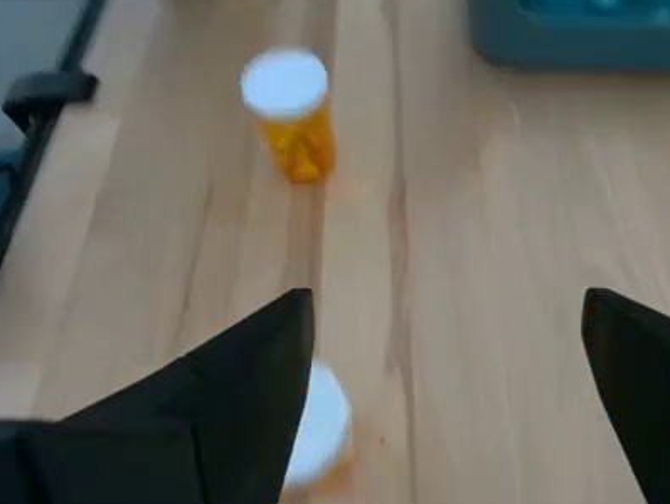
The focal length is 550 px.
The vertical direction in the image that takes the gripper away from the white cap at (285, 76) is down.
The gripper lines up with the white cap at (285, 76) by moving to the left.
